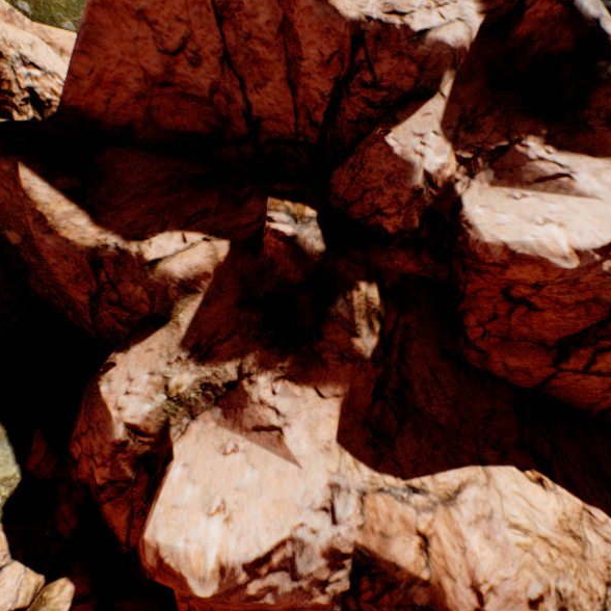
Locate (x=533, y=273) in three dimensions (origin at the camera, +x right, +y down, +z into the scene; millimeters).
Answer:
(8040, -1140, 11950)

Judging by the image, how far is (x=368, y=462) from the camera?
12.5 m

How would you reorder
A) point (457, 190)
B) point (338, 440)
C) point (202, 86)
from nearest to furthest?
point (338, 440) → point (457, 190) → point (202, 86)

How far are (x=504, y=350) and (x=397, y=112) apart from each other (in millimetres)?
11660

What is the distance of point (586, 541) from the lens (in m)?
11.2

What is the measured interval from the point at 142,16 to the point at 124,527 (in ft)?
78.3

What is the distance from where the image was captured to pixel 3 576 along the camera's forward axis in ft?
41.2

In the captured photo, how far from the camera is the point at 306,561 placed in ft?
35.1

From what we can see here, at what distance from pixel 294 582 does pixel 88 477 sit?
10956mm

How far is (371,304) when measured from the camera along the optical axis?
14320mm

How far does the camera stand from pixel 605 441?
15.3 meters

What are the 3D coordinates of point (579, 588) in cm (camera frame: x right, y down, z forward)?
(840, 869, 1073)

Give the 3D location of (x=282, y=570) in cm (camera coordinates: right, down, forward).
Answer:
(-75, 822, 1055)

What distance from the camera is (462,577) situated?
402 inches

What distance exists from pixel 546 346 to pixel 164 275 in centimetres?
1623

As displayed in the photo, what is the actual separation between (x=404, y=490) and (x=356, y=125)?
1625 centimetres

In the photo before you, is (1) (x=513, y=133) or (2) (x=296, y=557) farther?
(1) (x=513, y=133)

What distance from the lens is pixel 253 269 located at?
618 inches

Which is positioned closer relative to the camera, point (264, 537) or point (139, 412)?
point (264, 537)

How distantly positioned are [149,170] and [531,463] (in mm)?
21388

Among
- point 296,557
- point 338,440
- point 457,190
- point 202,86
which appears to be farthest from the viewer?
point 202,86

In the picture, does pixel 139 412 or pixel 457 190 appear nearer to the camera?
pixel 139 412

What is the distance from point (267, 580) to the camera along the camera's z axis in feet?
34.3
